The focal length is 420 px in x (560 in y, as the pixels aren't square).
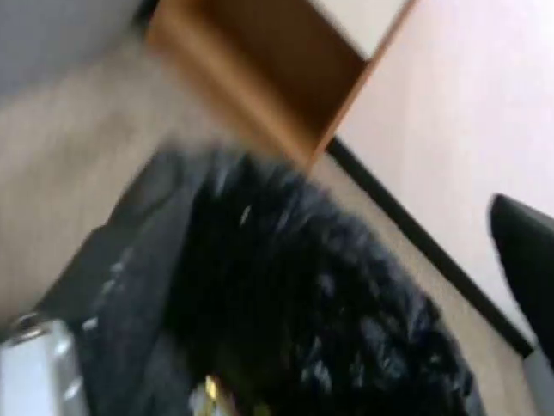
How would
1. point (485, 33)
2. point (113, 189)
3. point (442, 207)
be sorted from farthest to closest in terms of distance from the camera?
1. point (442, 207)
2. point (485, 33)
3. point (113, 189)

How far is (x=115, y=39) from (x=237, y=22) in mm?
409

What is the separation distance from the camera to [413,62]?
1.102 m

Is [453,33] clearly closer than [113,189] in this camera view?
No

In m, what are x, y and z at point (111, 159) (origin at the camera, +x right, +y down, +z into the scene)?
(-0.253, -0.056, 0.666)

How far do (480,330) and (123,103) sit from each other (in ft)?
3.484

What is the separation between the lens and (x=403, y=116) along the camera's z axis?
114.3 cm

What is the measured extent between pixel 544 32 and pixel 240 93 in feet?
2.554

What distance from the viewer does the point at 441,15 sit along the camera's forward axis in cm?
106.0

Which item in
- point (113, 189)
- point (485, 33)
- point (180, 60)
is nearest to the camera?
point (113, 189)

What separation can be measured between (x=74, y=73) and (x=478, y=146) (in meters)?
0.978

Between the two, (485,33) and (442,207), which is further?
(442,207)

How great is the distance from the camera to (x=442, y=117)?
112.2 centimetres

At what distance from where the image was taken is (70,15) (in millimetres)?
618

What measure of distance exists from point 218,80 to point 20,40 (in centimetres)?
39.8

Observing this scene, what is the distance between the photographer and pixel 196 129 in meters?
0.862

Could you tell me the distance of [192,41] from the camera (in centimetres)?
92.4

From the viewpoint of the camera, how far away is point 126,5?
2.561 ft

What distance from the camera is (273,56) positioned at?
114.7 centimetres

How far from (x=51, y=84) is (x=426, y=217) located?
960 mm

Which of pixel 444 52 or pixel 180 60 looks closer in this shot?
pixel 180 60

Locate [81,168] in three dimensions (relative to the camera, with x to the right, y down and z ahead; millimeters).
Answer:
(-277, -42, 618)

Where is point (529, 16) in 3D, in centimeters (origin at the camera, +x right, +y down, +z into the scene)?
(63.8, -36.2, 101.6)
